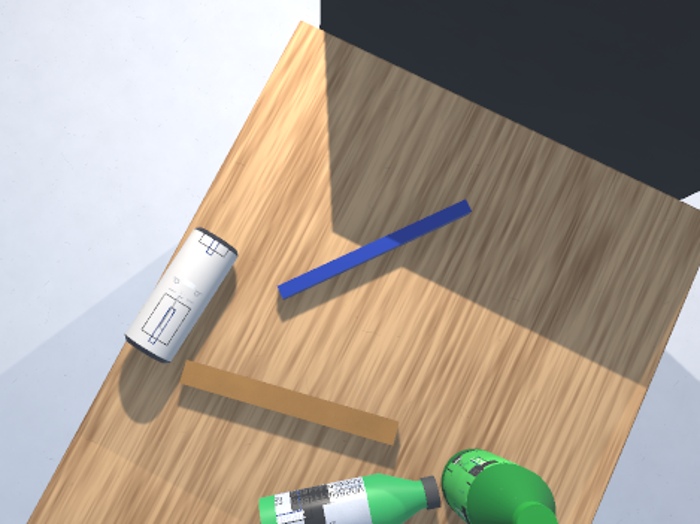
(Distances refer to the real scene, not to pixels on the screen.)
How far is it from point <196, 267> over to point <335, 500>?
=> 26 cm
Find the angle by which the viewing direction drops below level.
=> 81°
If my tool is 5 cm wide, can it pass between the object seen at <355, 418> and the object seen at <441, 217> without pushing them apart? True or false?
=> True
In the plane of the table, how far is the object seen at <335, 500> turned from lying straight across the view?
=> 12°
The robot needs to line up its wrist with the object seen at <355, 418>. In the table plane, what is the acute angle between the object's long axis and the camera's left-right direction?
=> 16°
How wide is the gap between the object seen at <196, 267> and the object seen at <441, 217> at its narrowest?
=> 5 cm
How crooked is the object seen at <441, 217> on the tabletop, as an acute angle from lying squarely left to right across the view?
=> 25°
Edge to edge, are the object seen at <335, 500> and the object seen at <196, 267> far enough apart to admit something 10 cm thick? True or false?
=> True
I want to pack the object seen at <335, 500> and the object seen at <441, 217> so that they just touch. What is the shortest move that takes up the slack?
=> 19 cm
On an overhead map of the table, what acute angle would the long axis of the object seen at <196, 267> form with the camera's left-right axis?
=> 59°
